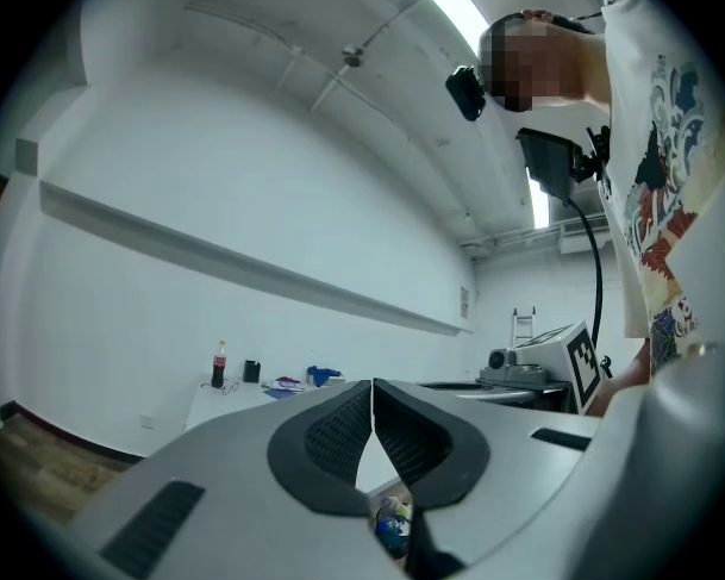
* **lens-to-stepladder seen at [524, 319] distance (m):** 2.64
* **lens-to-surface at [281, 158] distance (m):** 1.15
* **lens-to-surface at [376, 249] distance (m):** 1.71
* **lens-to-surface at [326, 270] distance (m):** 1.32
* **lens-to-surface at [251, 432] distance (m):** 0.05
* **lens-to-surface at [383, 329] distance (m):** 1.85
